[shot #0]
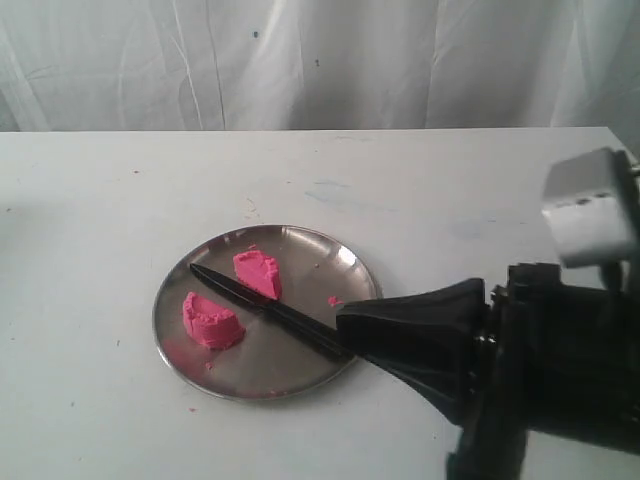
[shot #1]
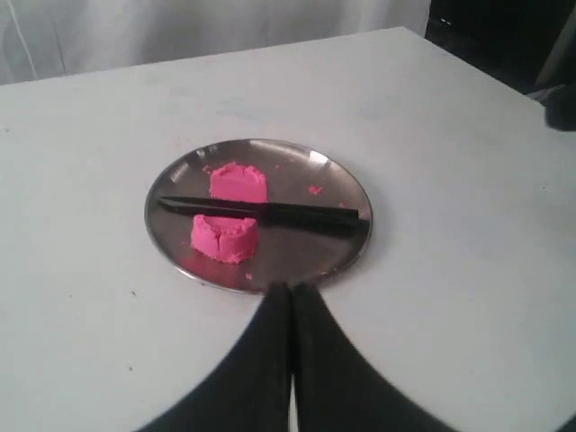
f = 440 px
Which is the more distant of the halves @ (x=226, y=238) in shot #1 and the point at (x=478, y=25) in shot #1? The point at (x=478, y=25) in shot #1
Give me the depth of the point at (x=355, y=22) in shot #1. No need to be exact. Approximately 102 cm
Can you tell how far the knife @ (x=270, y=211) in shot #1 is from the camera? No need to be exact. Approximately 51 cm
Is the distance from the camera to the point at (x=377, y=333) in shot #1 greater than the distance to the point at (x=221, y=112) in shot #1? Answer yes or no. No
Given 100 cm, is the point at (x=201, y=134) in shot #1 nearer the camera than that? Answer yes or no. Yes
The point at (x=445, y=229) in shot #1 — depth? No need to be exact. Approximately 54 cm
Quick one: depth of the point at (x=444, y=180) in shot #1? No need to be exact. Approximately 62 cm
